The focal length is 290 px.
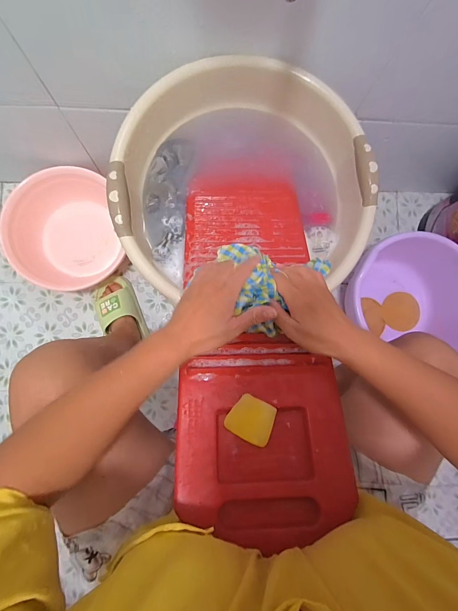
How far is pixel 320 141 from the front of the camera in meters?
0.54

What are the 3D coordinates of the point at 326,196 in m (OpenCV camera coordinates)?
(0.179, -0.201, 0.536)

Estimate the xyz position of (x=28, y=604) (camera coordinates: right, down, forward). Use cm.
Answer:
(-12.7, 18.9, 18.4)

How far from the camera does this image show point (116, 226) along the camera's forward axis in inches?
17.38

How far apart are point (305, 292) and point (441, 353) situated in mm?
248

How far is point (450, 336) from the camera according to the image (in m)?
0.84

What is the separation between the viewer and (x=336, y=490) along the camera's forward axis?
0.31 metres

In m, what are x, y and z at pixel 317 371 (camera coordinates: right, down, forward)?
(0.112, 0.084, 0.368)

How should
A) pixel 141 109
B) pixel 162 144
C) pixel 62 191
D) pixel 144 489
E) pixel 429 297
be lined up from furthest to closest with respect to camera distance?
pixel 429 297 → pixel 62 191 → pixel 162 144 → pixel 141 109 → pixel 144 489

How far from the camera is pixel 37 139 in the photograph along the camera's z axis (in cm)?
85.0

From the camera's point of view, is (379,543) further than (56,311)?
No

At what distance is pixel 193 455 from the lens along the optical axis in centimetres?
31.9

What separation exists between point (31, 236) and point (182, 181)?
525mm

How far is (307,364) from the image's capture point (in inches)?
14.61

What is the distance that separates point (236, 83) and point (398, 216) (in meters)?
0.71

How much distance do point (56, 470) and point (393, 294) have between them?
0.95m

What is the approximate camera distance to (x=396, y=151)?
0.99 m

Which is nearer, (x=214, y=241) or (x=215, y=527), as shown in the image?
(x=215, y=527)

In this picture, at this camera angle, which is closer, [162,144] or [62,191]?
[162,144]

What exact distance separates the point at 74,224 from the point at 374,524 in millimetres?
917

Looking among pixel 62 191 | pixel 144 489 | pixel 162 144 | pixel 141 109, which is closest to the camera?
pixel 144 489

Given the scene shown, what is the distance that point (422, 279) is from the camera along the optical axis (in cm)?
87.1

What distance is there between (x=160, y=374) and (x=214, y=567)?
166mm
